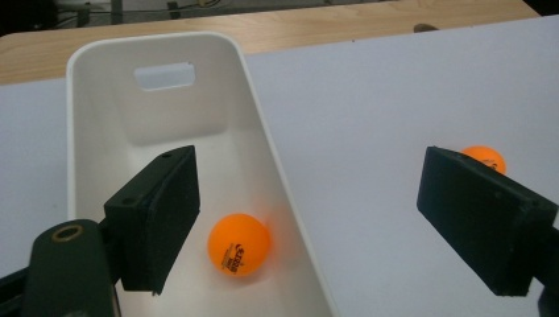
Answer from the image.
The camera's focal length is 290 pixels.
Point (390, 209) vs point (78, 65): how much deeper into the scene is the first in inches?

3.3

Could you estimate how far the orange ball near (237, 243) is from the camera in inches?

7.1

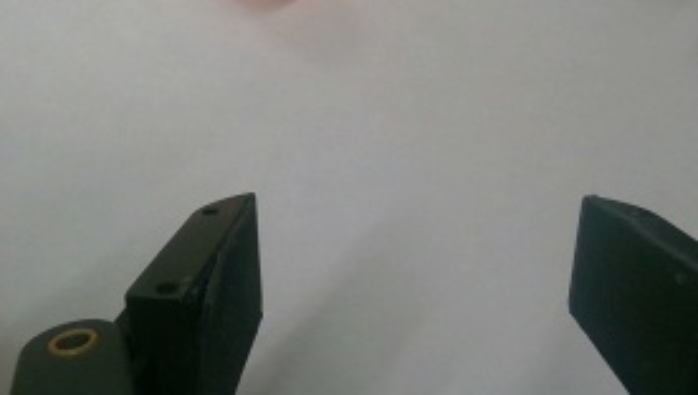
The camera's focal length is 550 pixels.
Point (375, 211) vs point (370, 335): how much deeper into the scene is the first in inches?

0.9

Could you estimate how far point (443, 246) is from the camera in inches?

6.4

